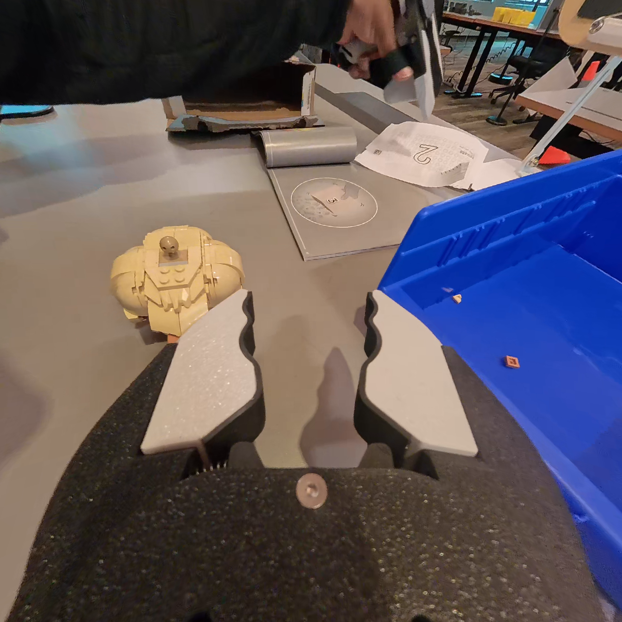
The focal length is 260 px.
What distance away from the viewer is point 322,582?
0.129 ft

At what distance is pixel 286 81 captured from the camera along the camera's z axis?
1.635 feet

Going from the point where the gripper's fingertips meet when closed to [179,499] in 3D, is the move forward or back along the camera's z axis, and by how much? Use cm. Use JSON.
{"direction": "back", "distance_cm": 9.6}

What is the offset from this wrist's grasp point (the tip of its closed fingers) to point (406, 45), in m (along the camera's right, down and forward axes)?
(0.114, -0.308, 0.168)

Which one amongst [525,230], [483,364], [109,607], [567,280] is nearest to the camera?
[109,607]

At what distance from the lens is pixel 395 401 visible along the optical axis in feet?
0.235

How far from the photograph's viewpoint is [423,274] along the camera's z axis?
186 mm

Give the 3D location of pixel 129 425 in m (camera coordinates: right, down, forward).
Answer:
(-0.045, 0.028, 0.064)

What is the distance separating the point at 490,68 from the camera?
4.437m

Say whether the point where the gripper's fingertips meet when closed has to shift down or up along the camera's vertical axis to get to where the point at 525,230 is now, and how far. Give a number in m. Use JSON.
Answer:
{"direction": "up", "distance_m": 0.061}

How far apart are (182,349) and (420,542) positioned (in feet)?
0.261

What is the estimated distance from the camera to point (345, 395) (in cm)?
18.2

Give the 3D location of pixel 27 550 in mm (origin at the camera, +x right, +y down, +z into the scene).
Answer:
(-136, 115, 125)

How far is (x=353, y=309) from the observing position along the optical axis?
0.229 metres

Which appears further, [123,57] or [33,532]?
[123,57]

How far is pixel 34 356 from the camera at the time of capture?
0.182m

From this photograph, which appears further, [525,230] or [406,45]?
[406,45]

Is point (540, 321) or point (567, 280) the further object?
point (567, 280)

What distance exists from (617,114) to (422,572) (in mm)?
1980

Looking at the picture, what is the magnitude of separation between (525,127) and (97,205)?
462.2cm

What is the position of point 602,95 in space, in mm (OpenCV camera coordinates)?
(1530, -1132, 1372)

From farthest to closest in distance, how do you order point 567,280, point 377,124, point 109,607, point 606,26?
point 377,124 > point 606,26 > point 567,280 > point 109,607

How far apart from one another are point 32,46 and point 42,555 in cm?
36.0

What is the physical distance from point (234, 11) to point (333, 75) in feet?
1.980

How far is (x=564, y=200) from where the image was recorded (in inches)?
8.73

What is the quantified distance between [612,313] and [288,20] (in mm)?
437

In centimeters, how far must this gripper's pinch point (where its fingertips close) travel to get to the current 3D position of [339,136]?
31.8
